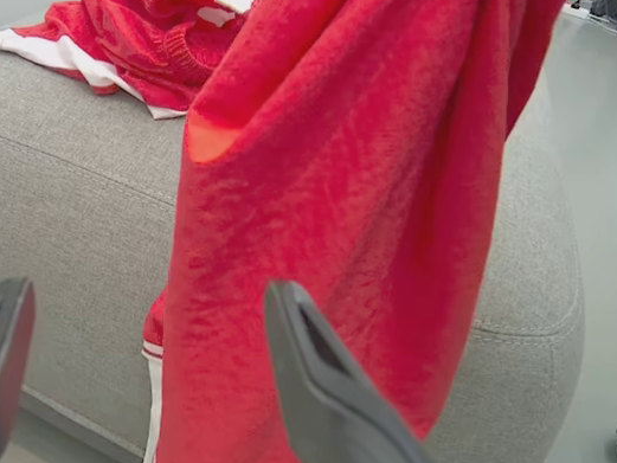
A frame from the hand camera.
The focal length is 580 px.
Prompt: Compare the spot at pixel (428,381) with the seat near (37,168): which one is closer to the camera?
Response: the spot at pixel (428,381)

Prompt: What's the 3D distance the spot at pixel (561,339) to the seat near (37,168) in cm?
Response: approximately 34.6cm

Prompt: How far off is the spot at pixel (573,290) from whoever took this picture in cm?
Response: approximately 42.8cm

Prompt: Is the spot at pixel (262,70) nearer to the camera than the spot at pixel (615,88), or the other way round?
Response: the spot at pixel (262,70)

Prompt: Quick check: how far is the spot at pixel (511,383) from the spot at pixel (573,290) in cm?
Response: approximately 8.8cm

